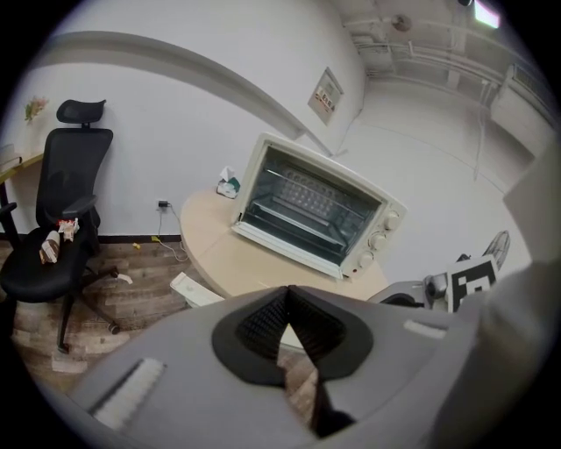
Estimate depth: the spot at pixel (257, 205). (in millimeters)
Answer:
370
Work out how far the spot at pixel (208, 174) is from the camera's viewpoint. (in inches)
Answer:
38.5
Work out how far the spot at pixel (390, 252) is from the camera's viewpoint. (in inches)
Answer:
48.8
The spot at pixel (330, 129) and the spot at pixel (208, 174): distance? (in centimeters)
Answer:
147.9
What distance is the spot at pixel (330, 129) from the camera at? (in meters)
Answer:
1.366
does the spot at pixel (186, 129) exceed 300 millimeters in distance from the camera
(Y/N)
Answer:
Y
